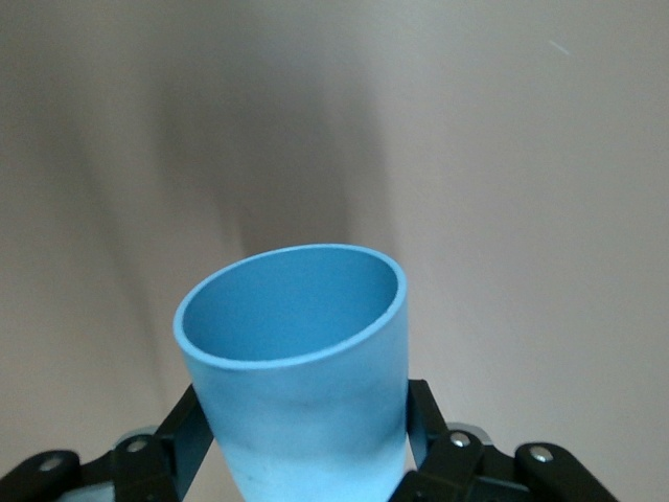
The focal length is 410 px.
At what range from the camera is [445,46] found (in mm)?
232

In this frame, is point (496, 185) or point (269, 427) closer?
point (269, 427)

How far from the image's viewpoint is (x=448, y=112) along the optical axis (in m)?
0.24

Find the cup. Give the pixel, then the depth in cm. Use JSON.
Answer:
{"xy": [298, 366], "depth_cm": 10.9}

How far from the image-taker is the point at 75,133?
0.25 metres

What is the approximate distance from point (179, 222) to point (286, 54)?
0.12m

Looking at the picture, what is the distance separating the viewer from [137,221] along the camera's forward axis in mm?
259

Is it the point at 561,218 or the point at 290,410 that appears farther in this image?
the point at 561,218

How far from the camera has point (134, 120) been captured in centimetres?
25.0

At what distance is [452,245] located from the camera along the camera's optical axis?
25.3cm

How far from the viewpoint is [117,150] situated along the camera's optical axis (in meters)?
0.25

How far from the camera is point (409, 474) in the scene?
0.301 feet

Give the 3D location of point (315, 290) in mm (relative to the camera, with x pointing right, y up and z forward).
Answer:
(-9, -16, 175)

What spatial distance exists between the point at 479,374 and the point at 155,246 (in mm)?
224

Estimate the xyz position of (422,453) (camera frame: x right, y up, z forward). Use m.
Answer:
(0.028, -0.065, 0.130)

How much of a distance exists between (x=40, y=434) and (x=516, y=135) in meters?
0.37

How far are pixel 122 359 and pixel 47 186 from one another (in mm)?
122

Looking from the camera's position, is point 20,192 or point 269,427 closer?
point 269,427
